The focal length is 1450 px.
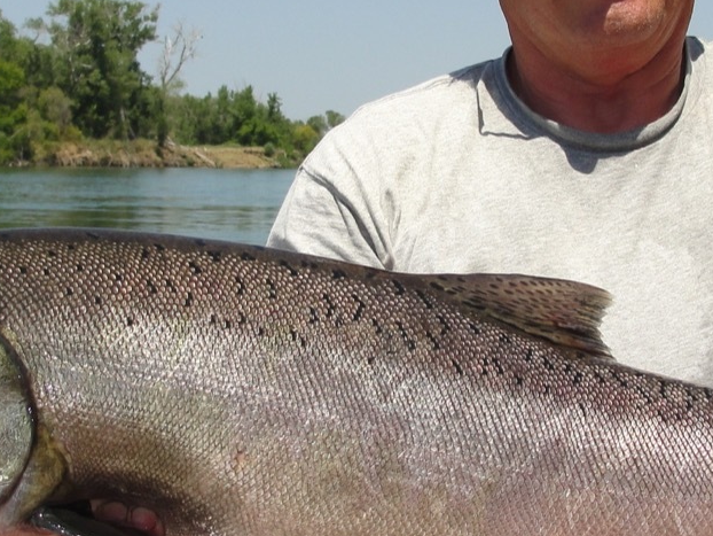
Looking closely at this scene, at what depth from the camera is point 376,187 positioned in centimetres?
303

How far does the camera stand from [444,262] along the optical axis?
299 centimetres

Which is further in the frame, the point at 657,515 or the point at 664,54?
the point at 664,54

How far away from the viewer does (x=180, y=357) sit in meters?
2.63

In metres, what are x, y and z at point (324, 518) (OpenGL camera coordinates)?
(-0.05, -0.44, -2.55)

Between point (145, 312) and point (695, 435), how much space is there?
1032mm

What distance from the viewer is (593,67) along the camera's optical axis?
2.98 m

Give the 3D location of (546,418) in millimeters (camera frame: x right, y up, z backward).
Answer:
(348, -275, -2644)

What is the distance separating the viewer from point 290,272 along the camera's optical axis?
281cm

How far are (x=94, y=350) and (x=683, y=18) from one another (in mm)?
1429

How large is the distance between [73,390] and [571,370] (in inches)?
35.9

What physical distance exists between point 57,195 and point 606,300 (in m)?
57.2

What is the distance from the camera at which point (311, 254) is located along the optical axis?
2.98 meters

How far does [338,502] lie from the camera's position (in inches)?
101

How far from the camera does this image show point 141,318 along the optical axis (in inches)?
105

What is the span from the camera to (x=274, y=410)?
261cm

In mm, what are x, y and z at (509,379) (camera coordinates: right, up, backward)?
(285, -207, -2691)

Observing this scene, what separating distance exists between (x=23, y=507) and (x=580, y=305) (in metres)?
1.09

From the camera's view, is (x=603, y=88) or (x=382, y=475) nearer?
(x=382, y=475)

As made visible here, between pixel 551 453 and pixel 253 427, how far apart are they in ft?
1.76

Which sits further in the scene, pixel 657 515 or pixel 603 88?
pixel 603 88
